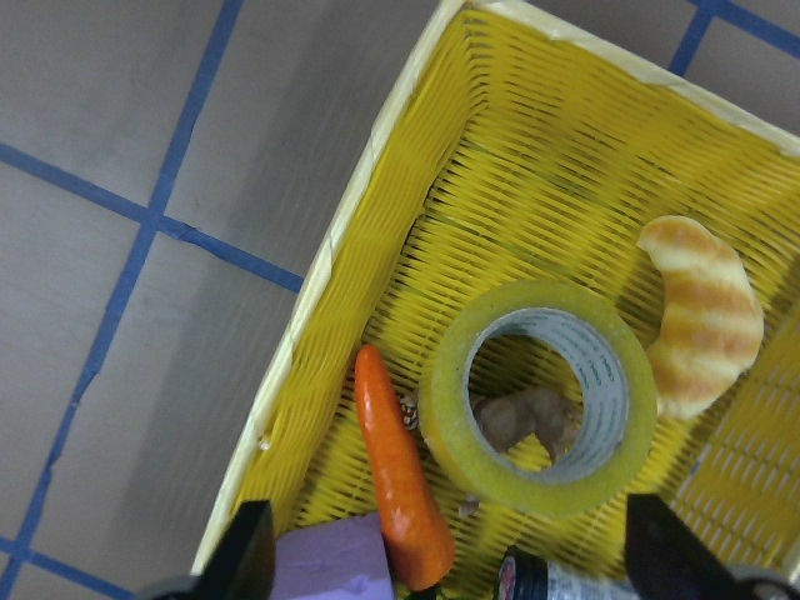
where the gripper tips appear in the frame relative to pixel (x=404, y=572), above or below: above
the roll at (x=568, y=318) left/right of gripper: right
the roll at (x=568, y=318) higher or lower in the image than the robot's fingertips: higher
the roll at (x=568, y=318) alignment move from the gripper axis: right 0.07 m; up 0.04 m
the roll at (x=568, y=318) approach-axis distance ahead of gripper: 0.13 m
